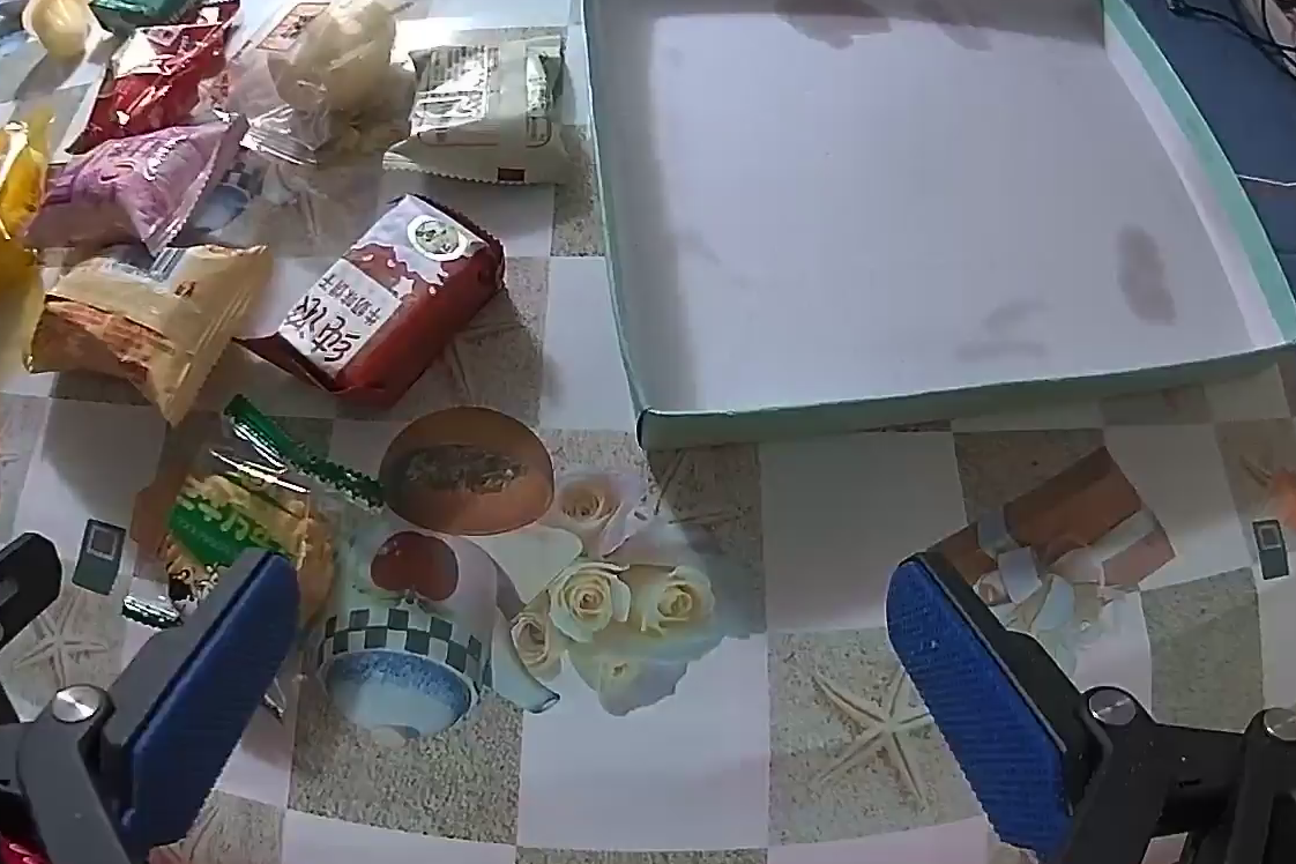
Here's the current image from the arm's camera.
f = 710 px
**To reach the red packet seen at [385, 306], which way would the purple packet seen at [136, 173] need to slide across the image, right or left?**
right

**What horizontal direction, left or right, takes the red packet seen at [385, 306] to the shallow teal-rimmed box seen at [968, 404] in this picture?**
right

**For a robot that picked up the shallow teal-rimmed box seen at [968, 404], which way would it carry it to reach the tan packet seen at [154, 318], left or right in the frame?**
left

**which way should the green packet seen at [240, 520] move sideways to be horizontally centered in the image? one word please.**
right

**Image question: is the purple packet seen at [136, 173] up or down from the red packet seen at [385, 306]?**
up

**As the frame is displayed, does the tan packet seen at [154, 318] sit down or up from the purple packet seen at [136, 173]?**
down

